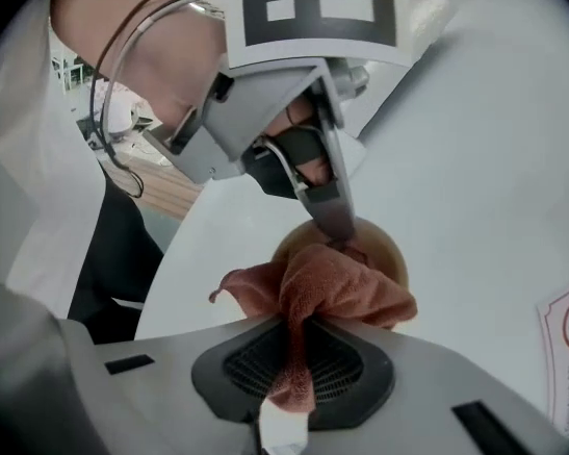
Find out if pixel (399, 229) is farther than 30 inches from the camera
no
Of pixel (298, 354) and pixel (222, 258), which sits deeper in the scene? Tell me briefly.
I'd go with pixel (222, 258).
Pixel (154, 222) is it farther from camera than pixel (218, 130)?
yes
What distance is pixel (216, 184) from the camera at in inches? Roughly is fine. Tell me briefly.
It's 16 inches away.
